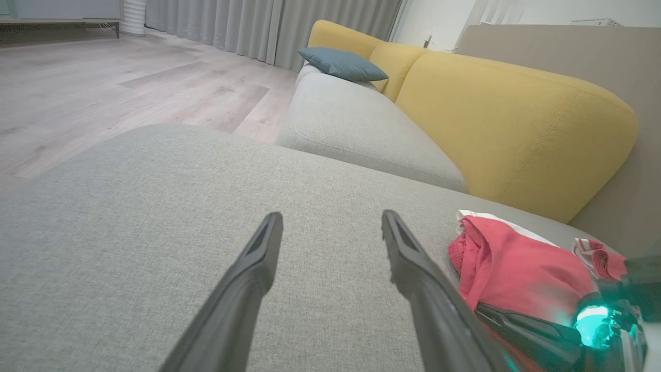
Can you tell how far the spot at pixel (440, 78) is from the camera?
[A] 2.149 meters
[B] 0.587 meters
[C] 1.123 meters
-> [C] 1.123 meters
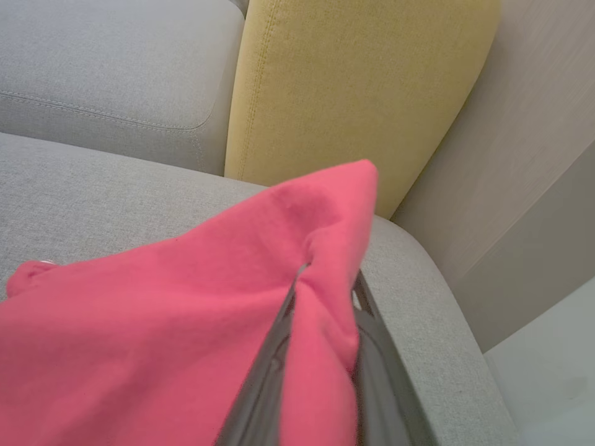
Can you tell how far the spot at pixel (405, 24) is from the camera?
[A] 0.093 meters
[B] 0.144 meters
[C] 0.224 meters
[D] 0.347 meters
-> [D] 0.347 meters
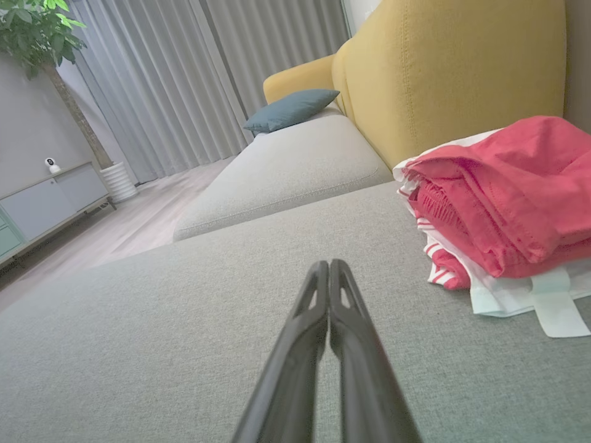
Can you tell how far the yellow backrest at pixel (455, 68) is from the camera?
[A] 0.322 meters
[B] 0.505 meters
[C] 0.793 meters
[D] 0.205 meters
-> [B] 0.505 meters
